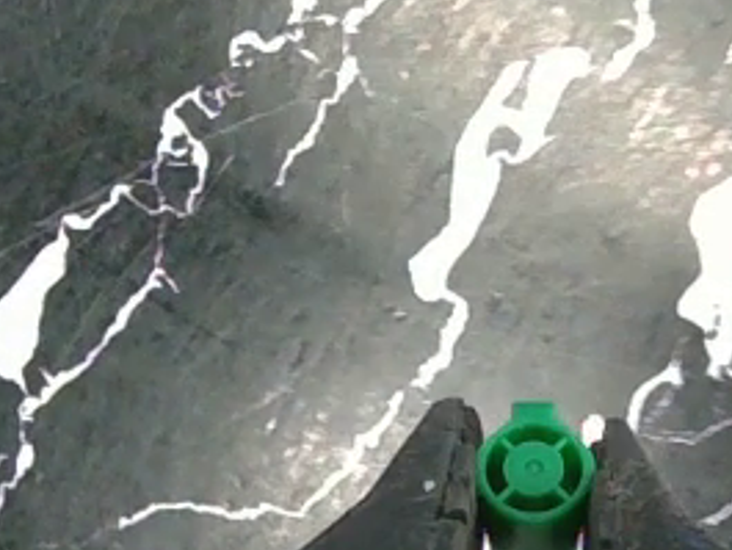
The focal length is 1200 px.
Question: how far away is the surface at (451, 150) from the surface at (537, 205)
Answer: 19 mm

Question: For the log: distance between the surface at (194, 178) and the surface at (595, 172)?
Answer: 71 mm

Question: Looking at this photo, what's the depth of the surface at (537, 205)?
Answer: 217 mm

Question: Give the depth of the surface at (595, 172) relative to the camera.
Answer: 216 mm

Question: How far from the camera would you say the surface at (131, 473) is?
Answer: 221 mm

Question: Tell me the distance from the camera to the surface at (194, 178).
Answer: 210 mm

